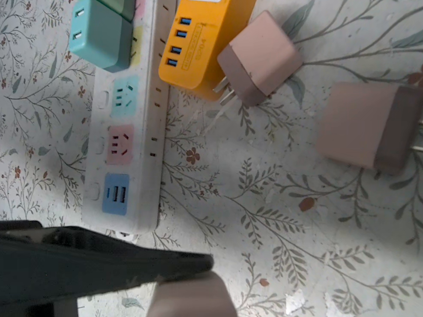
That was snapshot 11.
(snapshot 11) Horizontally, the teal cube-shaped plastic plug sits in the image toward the left.
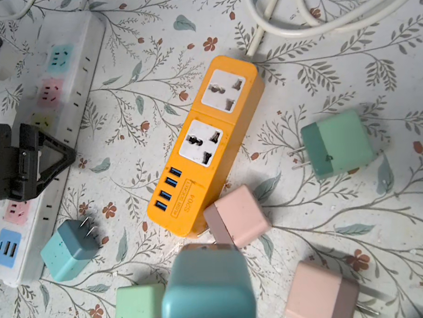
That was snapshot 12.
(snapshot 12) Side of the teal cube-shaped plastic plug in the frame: right.
